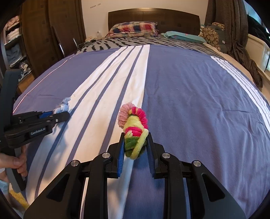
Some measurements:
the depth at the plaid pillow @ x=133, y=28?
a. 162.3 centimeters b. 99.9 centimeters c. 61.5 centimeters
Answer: b
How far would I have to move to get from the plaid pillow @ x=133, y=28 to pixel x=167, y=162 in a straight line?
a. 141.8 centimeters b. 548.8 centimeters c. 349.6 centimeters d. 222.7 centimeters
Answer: a
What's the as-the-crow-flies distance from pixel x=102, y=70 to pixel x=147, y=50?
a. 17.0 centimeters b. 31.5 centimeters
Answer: b
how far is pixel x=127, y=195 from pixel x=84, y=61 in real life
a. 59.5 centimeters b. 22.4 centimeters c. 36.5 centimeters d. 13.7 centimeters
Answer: a
